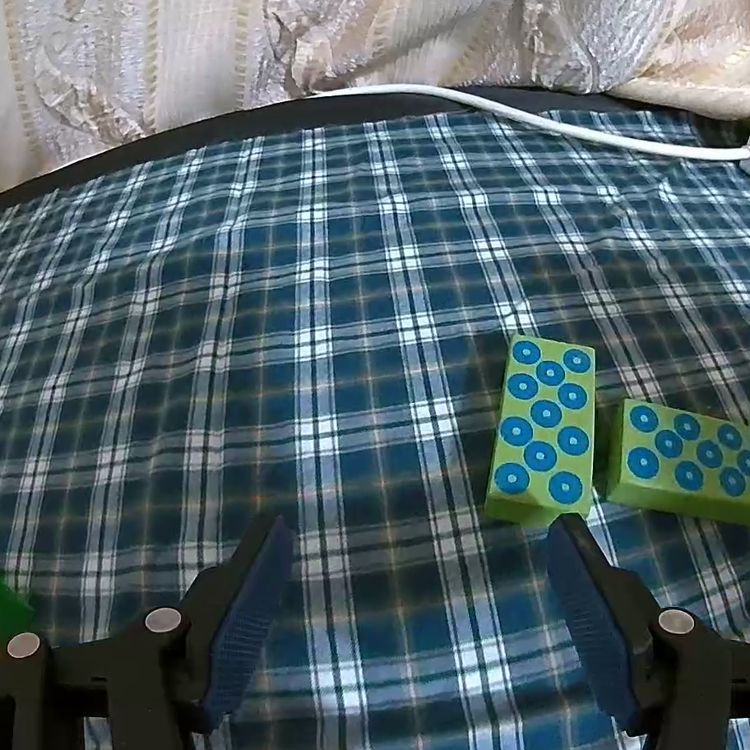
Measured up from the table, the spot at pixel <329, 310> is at 0.0 inches.
